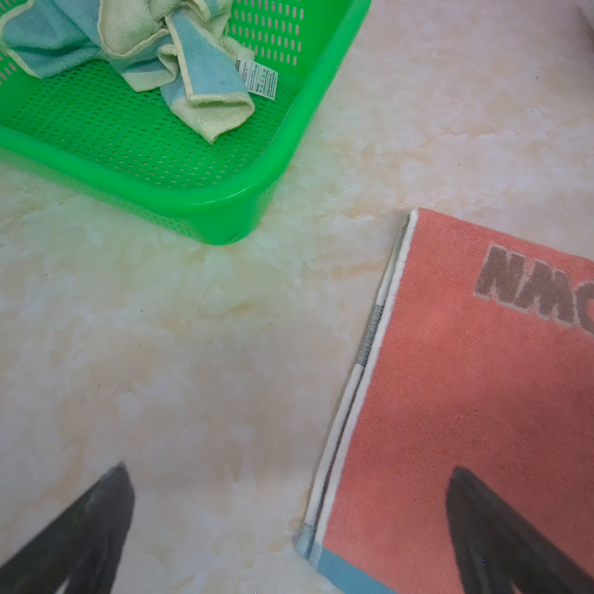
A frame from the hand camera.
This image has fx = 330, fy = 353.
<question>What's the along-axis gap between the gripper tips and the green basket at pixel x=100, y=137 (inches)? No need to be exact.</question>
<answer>Approximately 12 in</answer>
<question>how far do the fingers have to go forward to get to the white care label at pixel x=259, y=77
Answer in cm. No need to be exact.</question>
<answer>Approximately 32 cm</answer>
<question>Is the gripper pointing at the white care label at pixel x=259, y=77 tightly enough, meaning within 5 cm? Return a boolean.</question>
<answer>False</answer>
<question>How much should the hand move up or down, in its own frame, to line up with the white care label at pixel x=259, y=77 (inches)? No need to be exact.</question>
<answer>5 in up</answer>
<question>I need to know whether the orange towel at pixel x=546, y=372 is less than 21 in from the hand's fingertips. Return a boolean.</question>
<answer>True</answer>
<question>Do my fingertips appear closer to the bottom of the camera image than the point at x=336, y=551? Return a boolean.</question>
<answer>False</answer>
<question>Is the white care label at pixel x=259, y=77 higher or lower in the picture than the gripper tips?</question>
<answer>Higher</answer>
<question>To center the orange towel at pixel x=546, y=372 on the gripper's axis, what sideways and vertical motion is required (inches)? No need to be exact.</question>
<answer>7 in right; 2 in down</answer>
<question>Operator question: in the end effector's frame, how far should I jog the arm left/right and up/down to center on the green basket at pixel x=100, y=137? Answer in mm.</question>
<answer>176 mm left; 71 mm up</answer>
